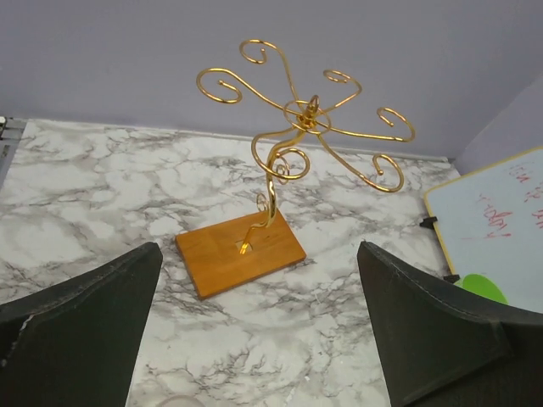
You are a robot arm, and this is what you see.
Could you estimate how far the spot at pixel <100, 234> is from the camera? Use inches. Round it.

Looks like 22 in.

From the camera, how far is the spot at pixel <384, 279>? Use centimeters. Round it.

Depth: 12 cm.

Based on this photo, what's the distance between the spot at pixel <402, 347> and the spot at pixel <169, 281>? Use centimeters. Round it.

~50 cm

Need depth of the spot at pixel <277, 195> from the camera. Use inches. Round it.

Maybe 29 in.

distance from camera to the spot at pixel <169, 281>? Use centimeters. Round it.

Maybe 54 cm.

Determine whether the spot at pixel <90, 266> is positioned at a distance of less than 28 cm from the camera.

no

